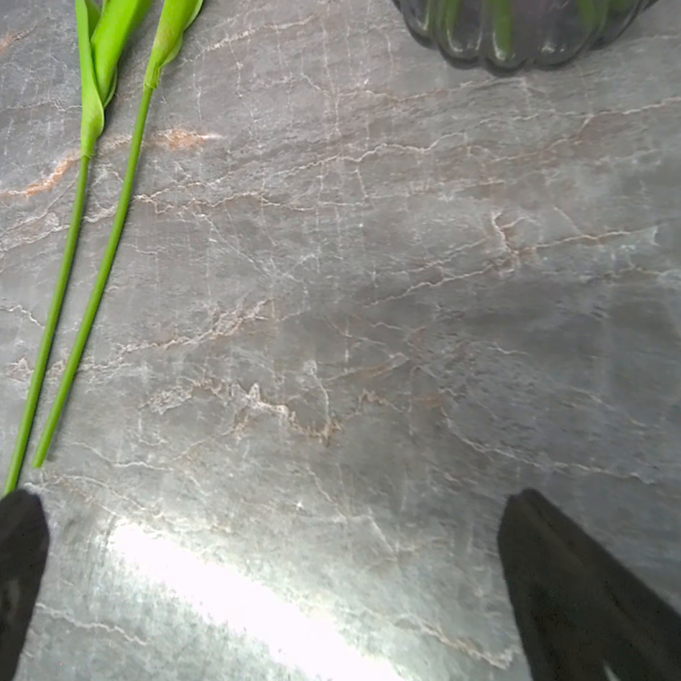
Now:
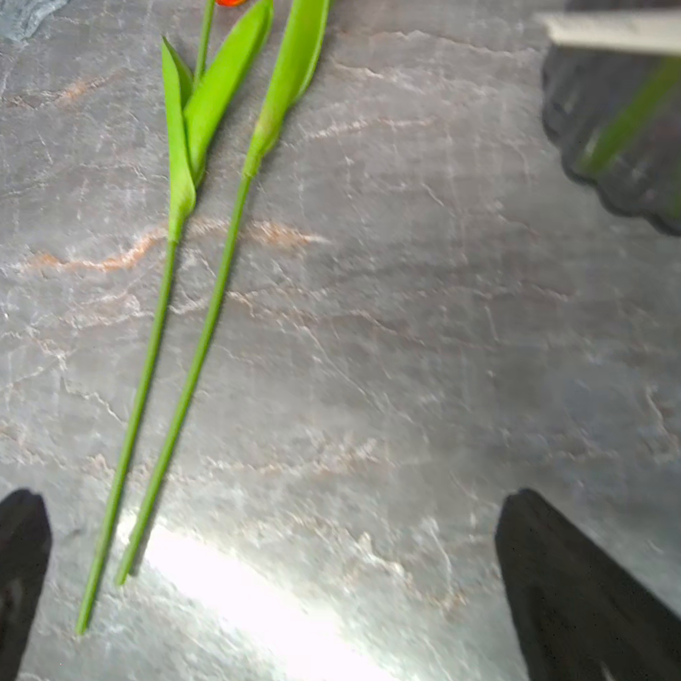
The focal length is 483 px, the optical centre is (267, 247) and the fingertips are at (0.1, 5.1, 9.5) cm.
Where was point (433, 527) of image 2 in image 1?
[313, 368]
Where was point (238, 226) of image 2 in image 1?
[141, 135]
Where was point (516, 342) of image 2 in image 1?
[382, 195]
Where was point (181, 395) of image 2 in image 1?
[93, 292]
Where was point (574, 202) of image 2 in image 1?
[428, 68]
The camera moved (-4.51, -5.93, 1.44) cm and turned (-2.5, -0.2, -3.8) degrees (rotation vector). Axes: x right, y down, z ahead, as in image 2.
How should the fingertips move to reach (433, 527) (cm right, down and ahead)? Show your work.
Same point in image 1: (313, 368)
Lens distortion: small
Without the rotation = (313, 368) rotated by (2.5, 0.2, 3.8) degrees = (307, 349)
Disparity in y = 349 - 527 = -178 px
Pixels from centre = 349 - 247 = 102 px
Depth = (focal length × move down - pixels from centre × move ahead) / disparity = (483 × (-5.93) - 102 × 1.44) / (-178) = (-2864.19 - 146.88) / (-178) = -3011.07 / (-178) = 16.9 cm
Right of the camera ≈ 5.8 cm
Down from the camera ≈ 9.2 cm
From the fingertips = (right, down, depth) - fingertips = (5.8, 9.2, 16.9) - (0.1, 5.1, 9.5) = (5.7, 4.1, 7.4) cm
Between the fingers? no
